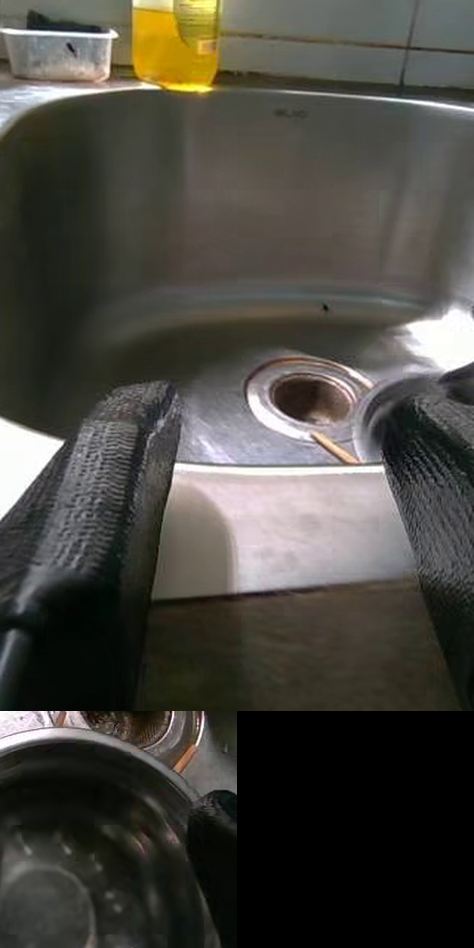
Question: distance the steel bowl located at (58, 896) and pixel (97, 829)
Roughly is fine.
Answer: 1 inch

Question: distance pixel (72, 930) and pixel (223, 814)
Roughly is fine.
Answer: 3 inches

Question: distance pixel (158, 756) and pixel (77, 861)
Roughly is fine.
Answer: 5 inches

Question: distance pixel (207, 757) and pixel (75, 720)
Roughly is fine.
Answer: 3 inches

Question: i need the depth for the steel bowl located at (58, 896)
Roughly is fine.
Answer: 6 inches

Question: Estimate the distance from the camera to pixel (77, 861). Roughly is fine.
Answer: 6 inches

Question: Depth estimate for pixel (72, 930), please. Roughly is fine.
Answer: 6 inches

Question: From where this photo was taken, how far away is pixel (75, 720)? Roughly is fine.
Answer: 10 inches

